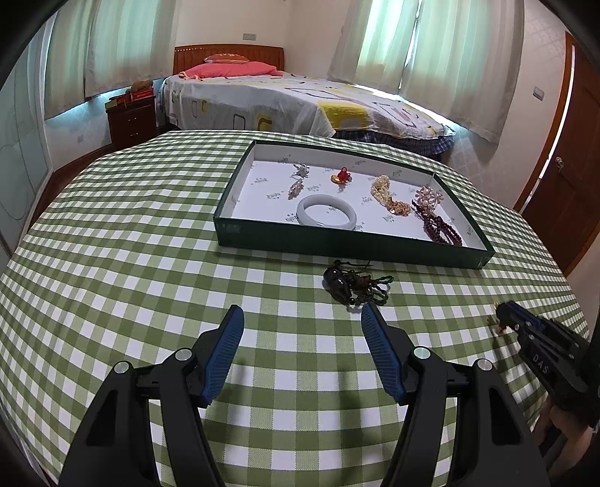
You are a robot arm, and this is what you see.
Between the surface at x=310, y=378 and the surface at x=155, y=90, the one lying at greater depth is the surface at x=155, y=90.
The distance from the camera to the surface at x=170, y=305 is 16 cm.
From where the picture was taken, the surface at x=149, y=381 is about 6 cm away.
